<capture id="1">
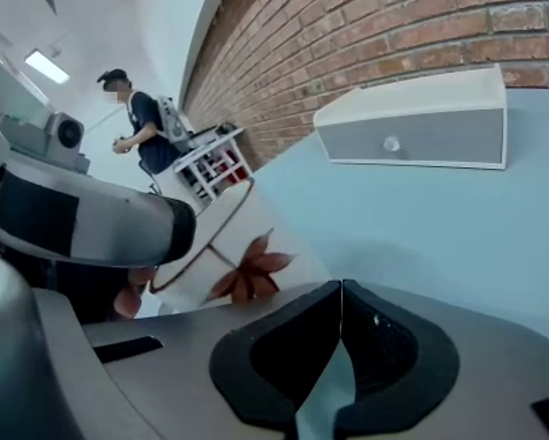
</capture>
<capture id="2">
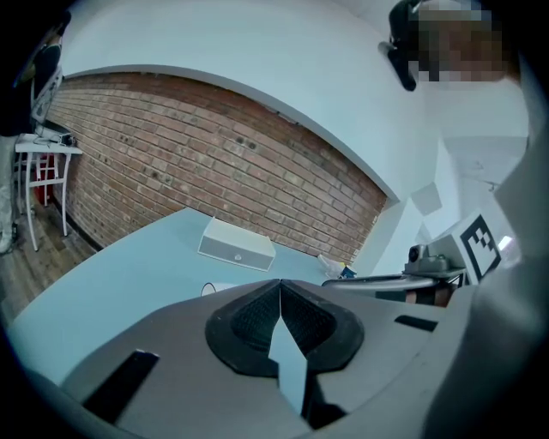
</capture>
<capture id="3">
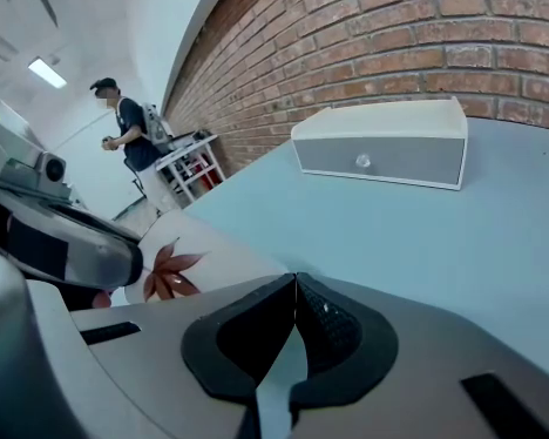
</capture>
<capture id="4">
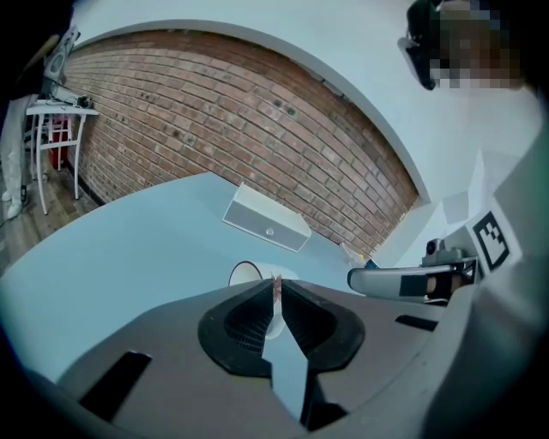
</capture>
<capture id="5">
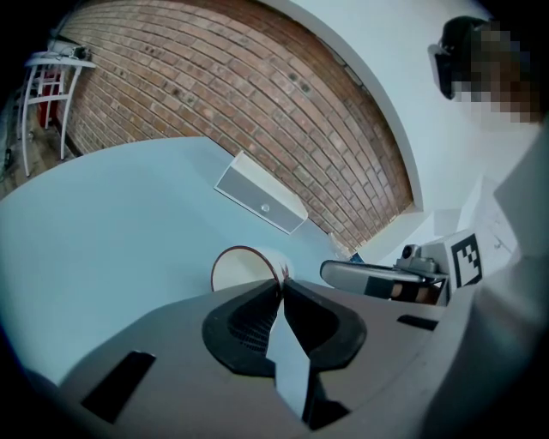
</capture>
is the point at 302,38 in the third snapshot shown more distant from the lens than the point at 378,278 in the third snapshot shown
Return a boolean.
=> true
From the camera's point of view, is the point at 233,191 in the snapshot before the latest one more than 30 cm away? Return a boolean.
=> true
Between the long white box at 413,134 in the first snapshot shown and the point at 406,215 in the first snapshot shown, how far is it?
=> 9.0 cm
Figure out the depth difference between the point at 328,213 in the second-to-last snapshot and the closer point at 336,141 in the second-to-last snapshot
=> 15.2 cm
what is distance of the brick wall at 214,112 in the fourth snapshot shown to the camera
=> 45.9 cm
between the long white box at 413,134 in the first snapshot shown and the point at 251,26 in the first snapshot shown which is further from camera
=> the point at 251,26 in the first snapshot shown
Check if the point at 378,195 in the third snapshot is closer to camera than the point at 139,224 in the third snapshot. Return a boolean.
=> true
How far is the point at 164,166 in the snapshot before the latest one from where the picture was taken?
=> 53.0 cm
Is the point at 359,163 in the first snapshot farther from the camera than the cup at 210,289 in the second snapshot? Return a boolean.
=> true
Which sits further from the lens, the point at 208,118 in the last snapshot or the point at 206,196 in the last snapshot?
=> the point at 208,118 in the last snapshot
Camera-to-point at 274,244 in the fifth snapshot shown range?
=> 29.4 cm
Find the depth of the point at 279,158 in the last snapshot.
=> 55.2 cm
